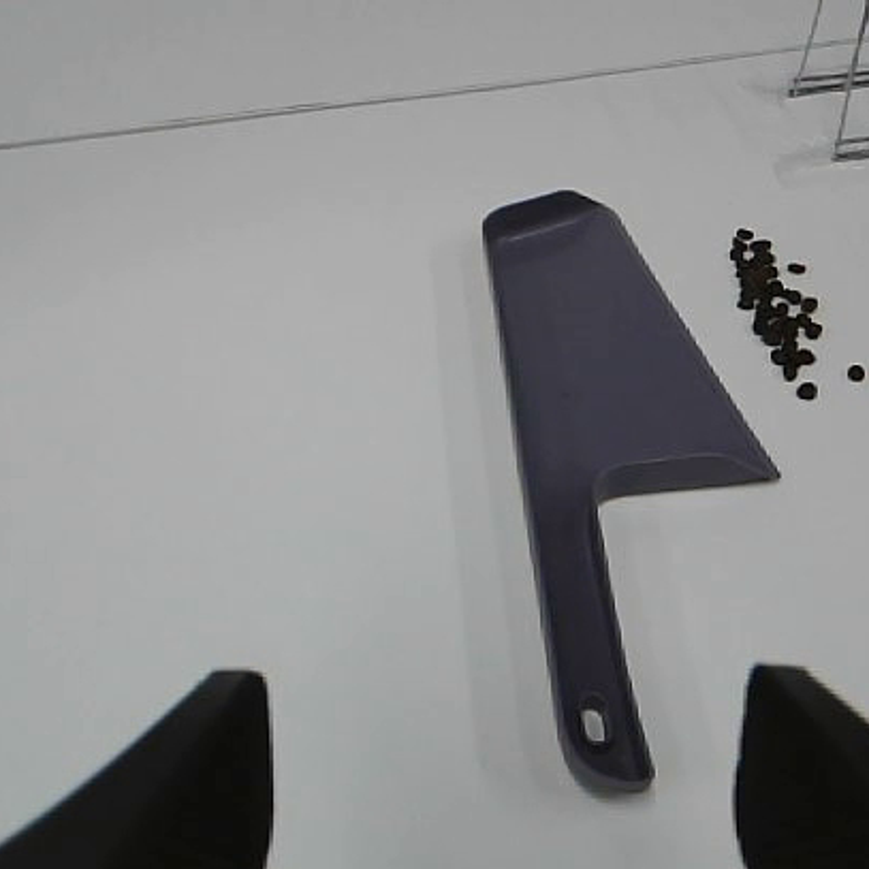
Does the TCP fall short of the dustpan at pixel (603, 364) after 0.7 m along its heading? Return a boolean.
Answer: false
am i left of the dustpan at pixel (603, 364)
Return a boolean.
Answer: true
